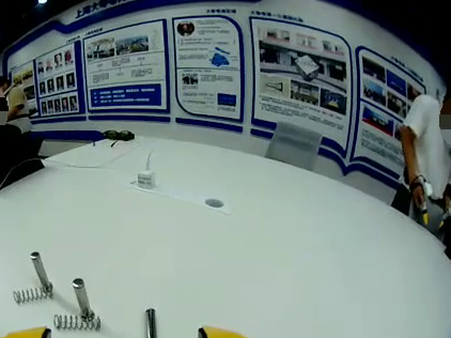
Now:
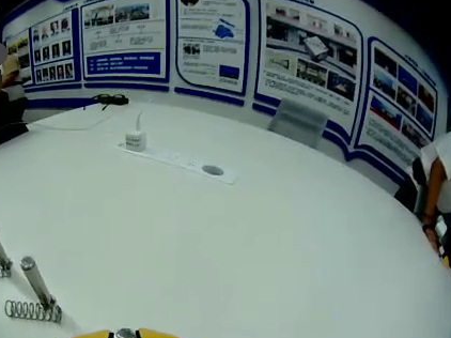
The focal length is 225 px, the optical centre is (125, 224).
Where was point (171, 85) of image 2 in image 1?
[172, 115]
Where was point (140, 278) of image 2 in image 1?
[161, 294]
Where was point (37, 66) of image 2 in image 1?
[43, 98]
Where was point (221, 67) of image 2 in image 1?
[219, 96]
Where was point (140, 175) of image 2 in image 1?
[153, 211]
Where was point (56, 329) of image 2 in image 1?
[96, 335]
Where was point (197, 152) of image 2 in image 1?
[201, 186]
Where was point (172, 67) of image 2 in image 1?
[172, 98]
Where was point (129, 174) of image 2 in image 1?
[144, 210]
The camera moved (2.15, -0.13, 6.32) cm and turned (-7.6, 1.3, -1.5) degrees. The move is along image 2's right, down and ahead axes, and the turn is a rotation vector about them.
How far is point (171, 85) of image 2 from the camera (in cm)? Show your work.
Match in image 1: (172, 115)
Lens distortion: too large to triangulate
Depth by eye ≈ 189.7 cm
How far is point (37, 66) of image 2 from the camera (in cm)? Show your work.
Match in image 1: (43, 98)
Lens distortion: too large to triangulate
Depth by eye ≈ 270.2 cm
